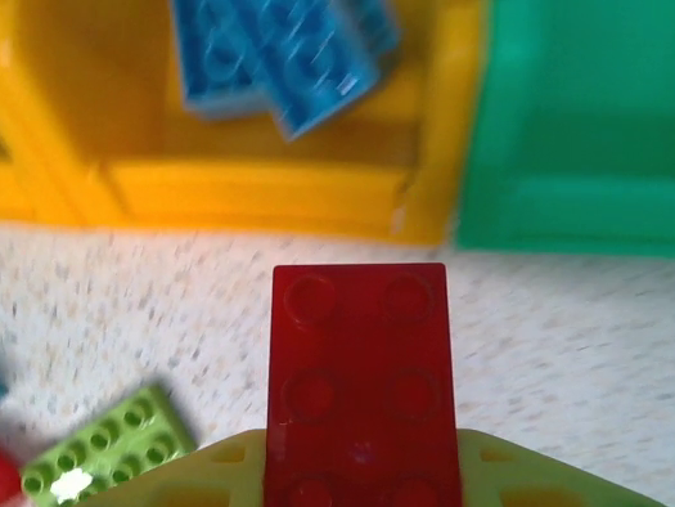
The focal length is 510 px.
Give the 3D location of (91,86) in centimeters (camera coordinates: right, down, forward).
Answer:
(-7.4, -5.0, 15.5)

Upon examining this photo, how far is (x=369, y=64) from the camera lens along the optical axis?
5.73 inches

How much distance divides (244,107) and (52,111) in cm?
6.2

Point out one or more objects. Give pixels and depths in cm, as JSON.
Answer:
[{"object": "red brick", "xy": [359, 394], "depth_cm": 8.0}, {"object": "green bin", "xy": [625, 111], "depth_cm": 18.0}]

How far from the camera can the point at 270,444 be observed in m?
0.078

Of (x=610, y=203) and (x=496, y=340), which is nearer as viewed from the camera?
(x=610, y=203)

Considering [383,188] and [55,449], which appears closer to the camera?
[383,188]

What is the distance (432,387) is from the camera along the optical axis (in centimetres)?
8.0

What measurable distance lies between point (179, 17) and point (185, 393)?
138mm

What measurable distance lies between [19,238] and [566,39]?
0.229 meters

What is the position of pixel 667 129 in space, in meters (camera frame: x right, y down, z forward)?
(0.119, -0.045, 0.177)

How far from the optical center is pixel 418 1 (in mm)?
189

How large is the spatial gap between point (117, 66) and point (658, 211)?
0.173m

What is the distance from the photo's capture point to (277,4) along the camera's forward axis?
5.90 inches

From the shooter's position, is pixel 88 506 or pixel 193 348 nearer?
pixel 88 506

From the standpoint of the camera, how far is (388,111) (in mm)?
191

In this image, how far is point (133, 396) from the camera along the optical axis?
0.192 meters

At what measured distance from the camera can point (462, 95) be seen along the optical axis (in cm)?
11.9
